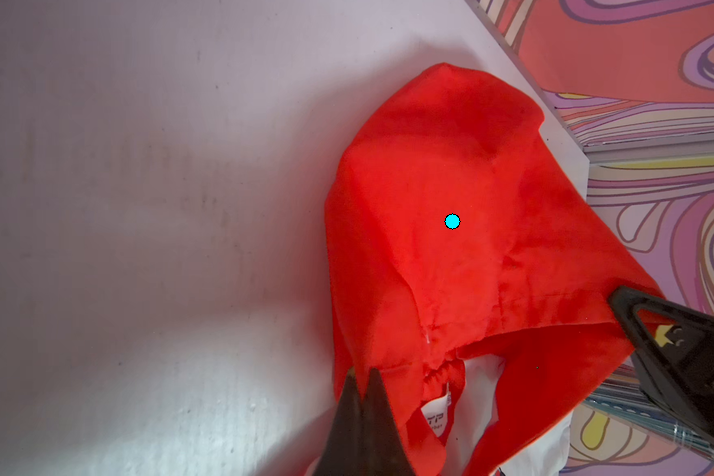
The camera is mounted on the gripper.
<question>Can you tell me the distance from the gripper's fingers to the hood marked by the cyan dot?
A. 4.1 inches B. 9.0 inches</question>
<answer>A</answer>
